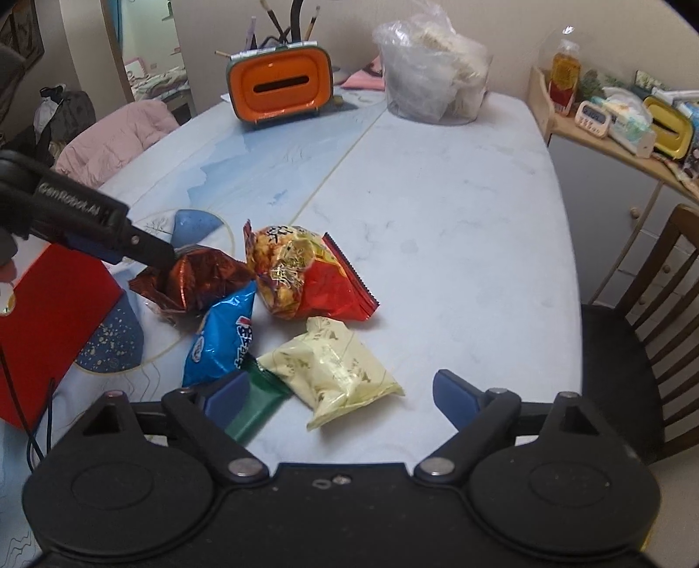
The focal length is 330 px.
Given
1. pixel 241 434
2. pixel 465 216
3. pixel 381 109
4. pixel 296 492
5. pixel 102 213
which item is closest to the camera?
pixel 296 492

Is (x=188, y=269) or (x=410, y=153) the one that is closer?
(x=188, y=269)

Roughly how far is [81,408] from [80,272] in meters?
0.130

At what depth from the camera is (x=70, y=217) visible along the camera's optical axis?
10.8 cm

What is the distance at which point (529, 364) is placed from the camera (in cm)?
22.2

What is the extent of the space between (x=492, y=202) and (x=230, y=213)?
1.039 ft

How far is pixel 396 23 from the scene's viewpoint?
44.0 centimetres

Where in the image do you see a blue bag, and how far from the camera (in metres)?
(223, 339), 0.212 metres

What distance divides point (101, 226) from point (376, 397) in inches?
7.24

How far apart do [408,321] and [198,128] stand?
0.633m

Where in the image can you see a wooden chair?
[647, 323]

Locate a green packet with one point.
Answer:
(254, 404)

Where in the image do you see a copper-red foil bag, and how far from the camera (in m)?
(195, 280), 0.236 m

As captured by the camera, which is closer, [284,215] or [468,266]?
[468,266]

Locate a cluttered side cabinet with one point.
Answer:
(612, 131)

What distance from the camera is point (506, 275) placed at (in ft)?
0.916

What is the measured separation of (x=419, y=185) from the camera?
377 millimetres

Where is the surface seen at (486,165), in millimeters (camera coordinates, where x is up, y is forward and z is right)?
(189, 408, 206)

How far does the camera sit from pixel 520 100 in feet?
2.089

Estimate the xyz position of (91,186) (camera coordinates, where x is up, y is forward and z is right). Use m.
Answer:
(0.362, 0.778, -0.814)

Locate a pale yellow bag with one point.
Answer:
(334, 369)

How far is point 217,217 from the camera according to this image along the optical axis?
369 millimetres

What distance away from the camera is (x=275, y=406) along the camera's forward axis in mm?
216
